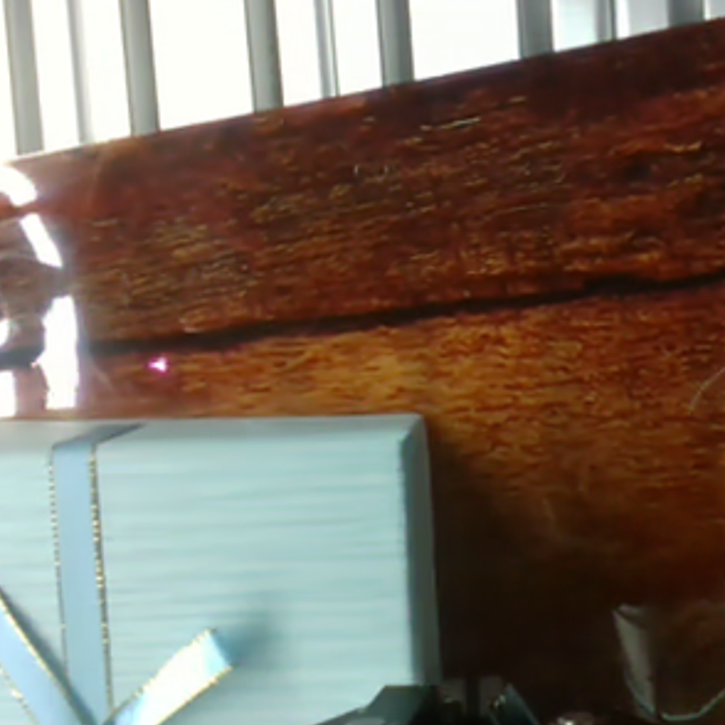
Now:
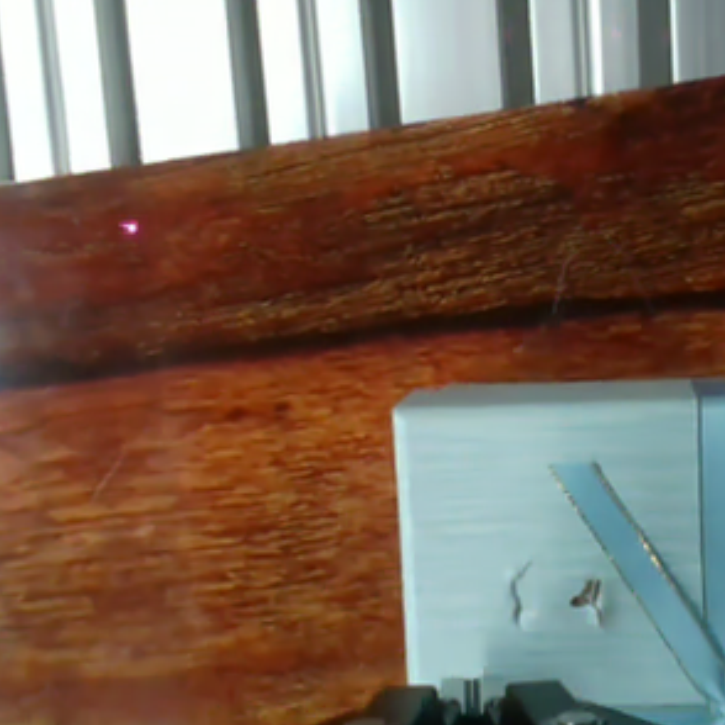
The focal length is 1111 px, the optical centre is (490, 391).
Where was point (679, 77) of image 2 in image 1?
[164, 125]
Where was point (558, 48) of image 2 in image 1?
[62, 102]
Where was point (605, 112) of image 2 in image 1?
[99, 158]
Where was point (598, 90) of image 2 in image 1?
[95, 138]
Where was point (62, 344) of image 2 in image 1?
out of view
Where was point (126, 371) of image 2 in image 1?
out of view
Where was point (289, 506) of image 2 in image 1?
out of view
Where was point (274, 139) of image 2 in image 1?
out of view
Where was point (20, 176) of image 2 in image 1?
out of view
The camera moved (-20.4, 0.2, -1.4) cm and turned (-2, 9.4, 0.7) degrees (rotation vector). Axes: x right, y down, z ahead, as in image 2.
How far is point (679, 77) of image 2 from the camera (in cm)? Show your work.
Match in image 1: (164, 125)
Lens distortion: small
Without the rotation = (164, 125) rotated by (2, -9.4, -0.7) degrees = (-54, 70)
Disparity in x = -54 - 679 = -733 px
Pixels from centre = -54 - 490 = -544 px
Depth = (focal length × move right - pixels from centre × move ahead) / disparity = (1111 × (-20.4) - (-544) × (-1.4)) / (-733) = (-22664.4 - 761.6) / (-733) = -23426 / (-733) = 32.0 cm
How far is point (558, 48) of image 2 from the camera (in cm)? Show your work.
Match in image 1: (62, 102)
Lens distortion: small
Without the rotation = (62, 102) rotated by (2, -9.4, -0.7) degrees = (-174, 41)
Disparity in x = -174 - 558 = -732 px
Pixels from centre = -174 - 490 = -664 px
Depth = (focal length × move right - pixels from centre × move ahead) / disparity = (1111 × (-20.4) - (-664) × (-1.4)) / (-732) = (-22664.4 - 929.6) / (-732) = -23594 / (-732) = 32.2 cm
